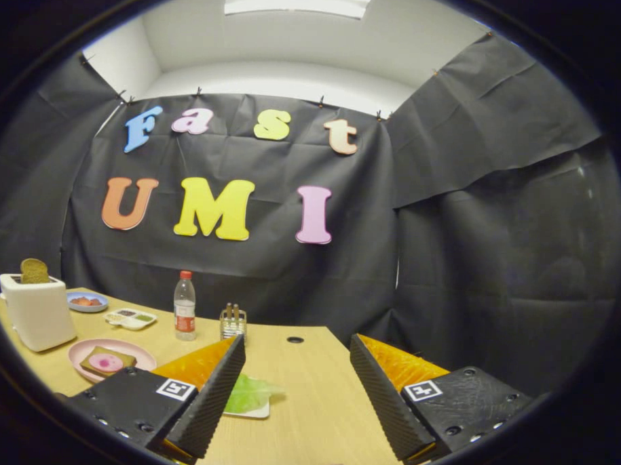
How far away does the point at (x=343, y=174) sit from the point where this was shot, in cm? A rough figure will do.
109
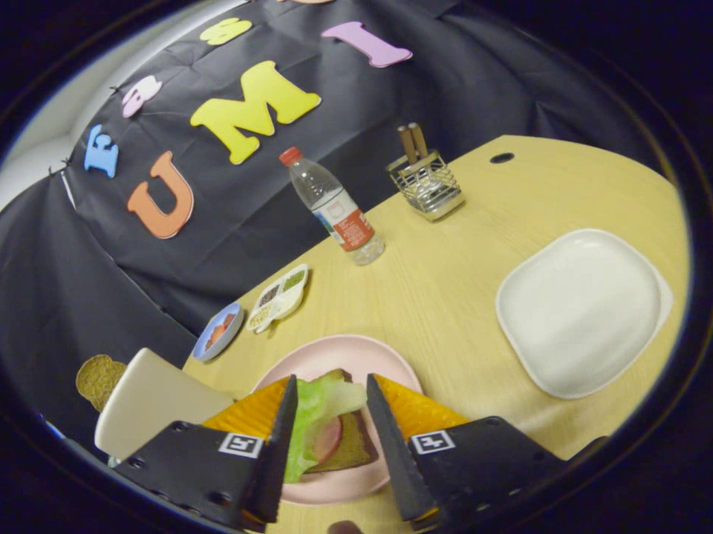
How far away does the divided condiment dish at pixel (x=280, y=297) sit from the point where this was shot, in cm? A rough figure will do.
46
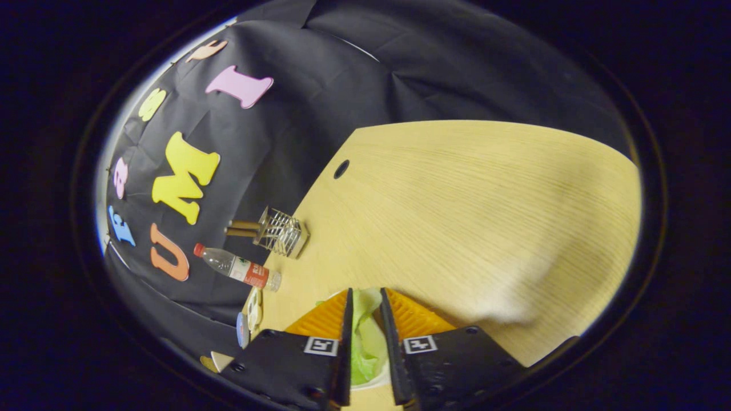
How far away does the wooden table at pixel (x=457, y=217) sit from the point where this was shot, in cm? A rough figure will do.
14
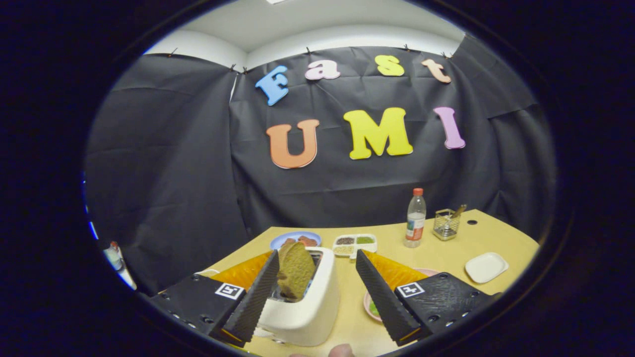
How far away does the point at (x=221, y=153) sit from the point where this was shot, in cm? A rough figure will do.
78
